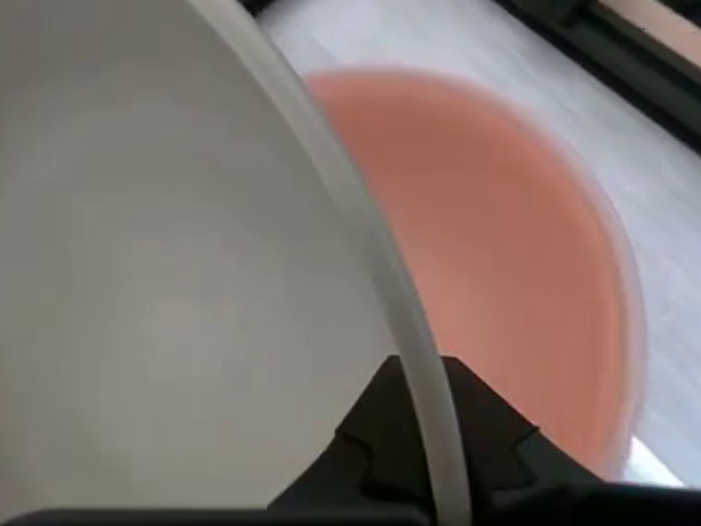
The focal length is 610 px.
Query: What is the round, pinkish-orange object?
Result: A bowl.
Query: distance camera pixel (645, 134)
Give it in inches.
Result: 12.3 in
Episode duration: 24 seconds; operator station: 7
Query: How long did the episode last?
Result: 24 seconds.
Query: Tell me: pixel (177, 523) or the pink bowl at (540, 262), which is nearer the camera?
Result: pixel (177, 523)
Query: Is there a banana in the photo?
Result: No, there isn't.
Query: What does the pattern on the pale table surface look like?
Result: It has faint, streaky grey markings on a whitish background.
